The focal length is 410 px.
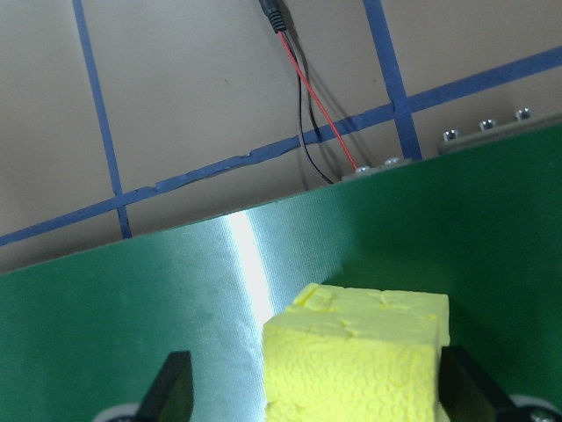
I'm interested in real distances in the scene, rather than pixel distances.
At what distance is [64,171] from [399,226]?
32.1 centimetres

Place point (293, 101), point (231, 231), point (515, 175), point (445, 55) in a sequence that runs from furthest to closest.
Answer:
point (293, 101)
point (445, 55)
point (231, 231)
point (515, 175)

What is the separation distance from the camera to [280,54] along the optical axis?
0.915 feet

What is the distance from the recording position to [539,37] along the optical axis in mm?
216

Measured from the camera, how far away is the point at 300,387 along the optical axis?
141 mm

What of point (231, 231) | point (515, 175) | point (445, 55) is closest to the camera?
point (515, 175)

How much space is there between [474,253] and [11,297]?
301mm

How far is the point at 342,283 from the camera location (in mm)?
191

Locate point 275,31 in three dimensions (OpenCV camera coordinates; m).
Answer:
(-0.006, -0.121, 0.273)

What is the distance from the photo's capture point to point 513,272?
16.4cm

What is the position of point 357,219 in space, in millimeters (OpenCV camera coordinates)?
(34, 4, 186)

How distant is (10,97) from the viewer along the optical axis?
0.400 meters

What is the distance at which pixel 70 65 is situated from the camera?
364 mm

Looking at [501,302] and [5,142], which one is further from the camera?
[5,142]

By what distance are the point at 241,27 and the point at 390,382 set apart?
0.254 m

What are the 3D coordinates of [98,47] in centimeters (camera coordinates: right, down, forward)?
(-16.0, -14.0, 34.8)

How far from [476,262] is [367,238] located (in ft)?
0.151

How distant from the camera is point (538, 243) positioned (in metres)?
0.161

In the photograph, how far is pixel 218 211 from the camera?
1.002 ft

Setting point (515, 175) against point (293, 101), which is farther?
point (293, 101)

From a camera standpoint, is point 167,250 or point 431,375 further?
point 167,250

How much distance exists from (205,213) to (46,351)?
0.142 metres

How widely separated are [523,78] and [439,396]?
0.174 metres
